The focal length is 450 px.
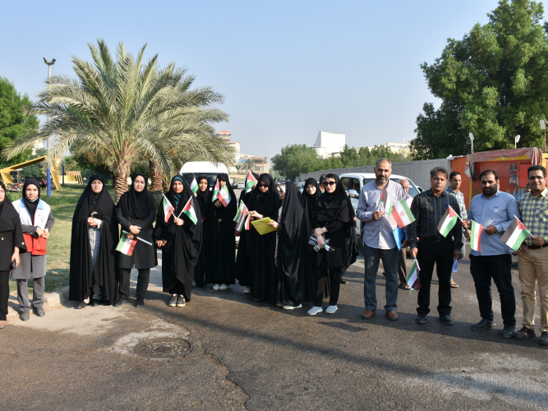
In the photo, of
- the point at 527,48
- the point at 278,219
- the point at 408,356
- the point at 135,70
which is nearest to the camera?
the point at 408,356

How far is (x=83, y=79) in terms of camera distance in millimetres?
15301

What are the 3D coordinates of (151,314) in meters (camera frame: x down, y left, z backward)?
(1.40, 1.58, -5.81)

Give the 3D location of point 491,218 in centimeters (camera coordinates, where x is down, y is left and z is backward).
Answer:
(14, -240, -505)

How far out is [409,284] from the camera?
216 inches

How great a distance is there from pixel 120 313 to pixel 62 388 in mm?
2172

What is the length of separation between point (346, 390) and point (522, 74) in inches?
940

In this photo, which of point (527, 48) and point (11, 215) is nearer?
point (11, 215)

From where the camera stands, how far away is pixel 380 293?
6.95m

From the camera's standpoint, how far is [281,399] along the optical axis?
352 cm

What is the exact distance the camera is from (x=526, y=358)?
14.3ft

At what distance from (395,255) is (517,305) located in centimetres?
207

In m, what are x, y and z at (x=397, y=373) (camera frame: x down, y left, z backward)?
(1.47, -1.08, -4.00)

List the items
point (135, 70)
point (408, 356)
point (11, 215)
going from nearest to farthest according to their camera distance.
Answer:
point (408, 356)
point (11, 215)
point (135, 70)

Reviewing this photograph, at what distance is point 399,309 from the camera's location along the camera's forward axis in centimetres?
603

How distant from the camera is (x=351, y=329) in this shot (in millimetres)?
5190

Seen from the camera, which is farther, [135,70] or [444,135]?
[444,135]

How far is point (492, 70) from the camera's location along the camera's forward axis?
24.6 m

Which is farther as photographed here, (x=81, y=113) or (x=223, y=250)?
(x=81, y=113)

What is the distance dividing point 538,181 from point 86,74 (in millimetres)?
13947

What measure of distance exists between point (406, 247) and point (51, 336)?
419 centimetres

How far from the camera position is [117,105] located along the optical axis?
15238 millimetres

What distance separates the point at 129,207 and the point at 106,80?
1117cm
